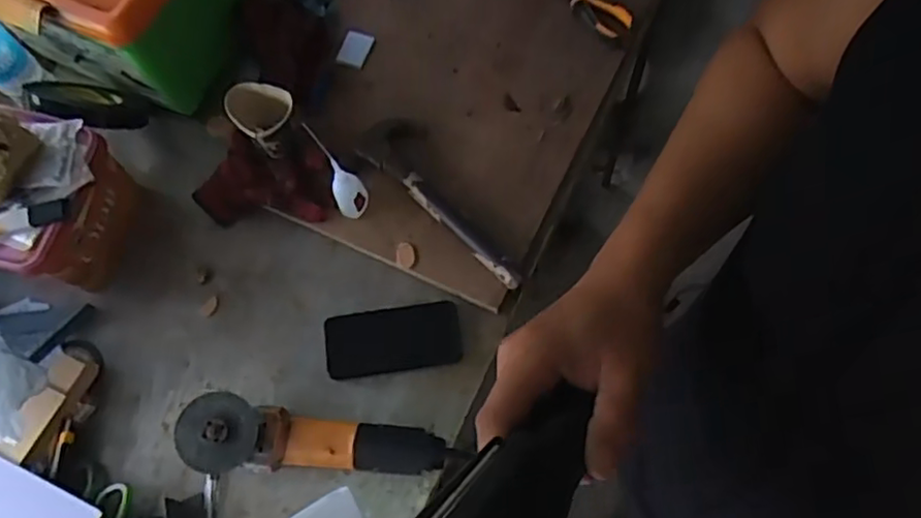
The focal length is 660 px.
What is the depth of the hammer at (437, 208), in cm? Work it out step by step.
Edges: (363, 135), (521, 280)
Physical size across the view ≈ 27.3 cm
Size in pixels = √((521 − 363)² + (280 − 135)²) = 214 px
Distance = focal length × physical size ÷ size in pixels = 660 × 27.3 ÷ 214 = 84.2 cm
